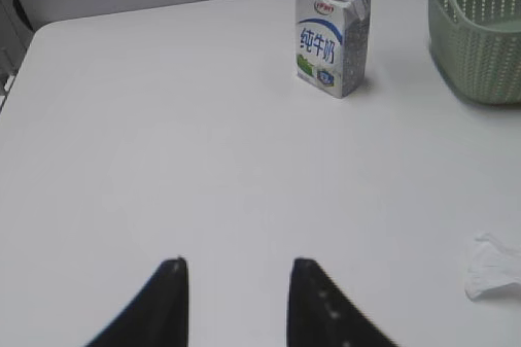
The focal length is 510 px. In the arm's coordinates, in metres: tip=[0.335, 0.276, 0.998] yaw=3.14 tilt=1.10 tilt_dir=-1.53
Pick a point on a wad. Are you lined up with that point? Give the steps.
Wad: at (514, 272)
Spot straight below the gripper: below the picture
Error right in the picture ≈ 0.183 m
Error up in the picture ≈ 0.127 m
Picture right, in the arm's axes = (cos(yaw), sin(yaw)) = (cos(3.14), sin(3.14)) = (-1.000, 0.002)
Picture up, in the arm's axes = (-sin(yaw), cos(yaw)) = (-0.002, -1.000)
Move = error right × picture right + error up × picture up = 0.183 × (-1.000, 0.002) + 0.127 × (-0.002, -1.000) = (-0.183, -0.127) m
Target = tip + move = (0.335, 0.276) + (-0.183, -0.127) = (0.152, 0.149) m
Distance to move = √((-0.183)² + (-0.127)²) = 0.223 m
Lined up (within 0.02 m)? 0.223 ≥ 0.02, so no
